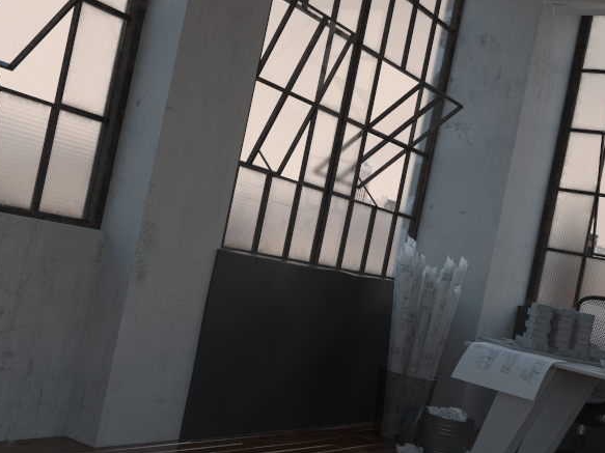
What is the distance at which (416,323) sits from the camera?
5.50 meters

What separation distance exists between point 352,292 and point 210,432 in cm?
134

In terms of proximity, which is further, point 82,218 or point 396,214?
point 396,214

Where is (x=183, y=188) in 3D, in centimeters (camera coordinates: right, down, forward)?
(-52, -17, 400)

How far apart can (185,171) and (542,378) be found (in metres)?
1.89

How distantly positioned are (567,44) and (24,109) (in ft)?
14.7

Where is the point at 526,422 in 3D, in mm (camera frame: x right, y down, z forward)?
(1111, 973, 4613)

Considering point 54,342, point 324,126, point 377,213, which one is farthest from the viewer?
point 377,213

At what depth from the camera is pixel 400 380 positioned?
536 cm

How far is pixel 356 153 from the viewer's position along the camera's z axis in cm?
570

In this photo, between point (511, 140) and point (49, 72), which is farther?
point (49, 72)

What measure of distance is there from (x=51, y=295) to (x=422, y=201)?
133 inches

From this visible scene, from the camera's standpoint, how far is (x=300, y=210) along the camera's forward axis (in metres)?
5.27

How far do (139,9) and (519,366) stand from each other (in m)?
2.38

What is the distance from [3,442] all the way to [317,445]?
176cm

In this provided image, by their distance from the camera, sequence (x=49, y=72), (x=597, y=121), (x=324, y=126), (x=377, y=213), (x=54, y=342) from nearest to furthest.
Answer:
(x=54, y=342) → (x=324, y=126) → (x=377, y=213) → (x=597, y=121) → (x=49, y=72)

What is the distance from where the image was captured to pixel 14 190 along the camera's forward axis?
11.7ft

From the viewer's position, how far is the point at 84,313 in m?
3.87

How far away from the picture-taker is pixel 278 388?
4.85 m

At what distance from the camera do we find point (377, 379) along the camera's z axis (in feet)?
19.0

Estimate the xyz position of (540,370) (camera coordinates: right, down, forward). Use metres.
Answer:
(1.10, 0.67, 4.32)

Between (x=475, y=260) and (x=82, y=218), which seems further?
(x=475, y=260)

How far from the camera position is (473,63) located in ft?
21.1
